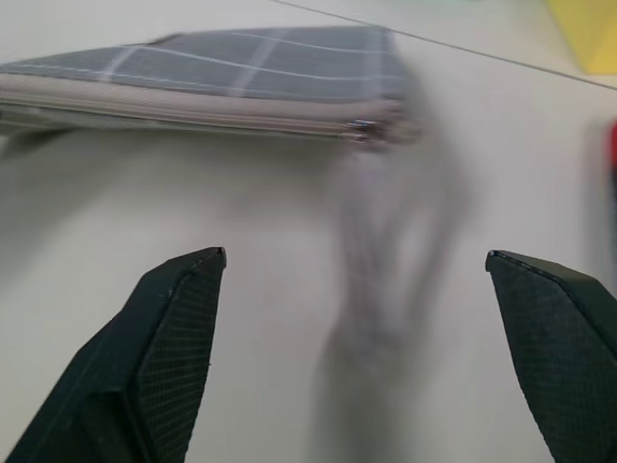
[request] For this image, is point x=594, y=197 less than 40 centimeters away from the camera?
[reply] Yes
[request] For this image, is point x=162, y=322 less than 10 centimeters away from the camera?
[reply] Yes
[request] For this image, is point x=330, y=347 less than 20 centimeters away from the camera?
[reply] Yes
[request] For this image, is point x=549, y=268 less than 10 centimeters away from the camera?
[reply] Yes
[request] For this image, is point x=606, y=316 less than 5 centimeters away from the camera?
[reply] No
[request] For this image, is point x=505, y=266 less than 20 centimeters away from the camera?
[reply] Yes
